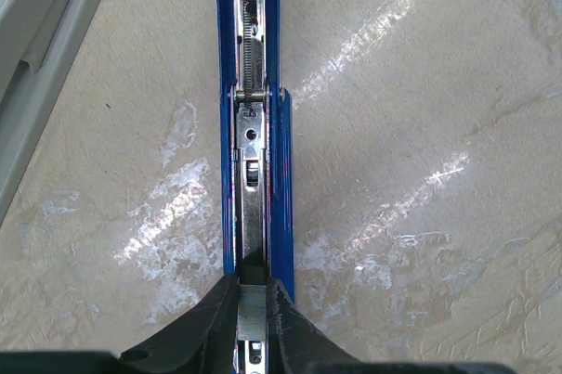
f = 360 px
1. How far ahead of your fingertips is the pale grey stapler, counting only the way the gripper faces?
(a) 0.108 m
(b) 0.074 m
b
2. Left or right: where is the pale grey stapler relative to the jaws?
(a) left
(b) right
a
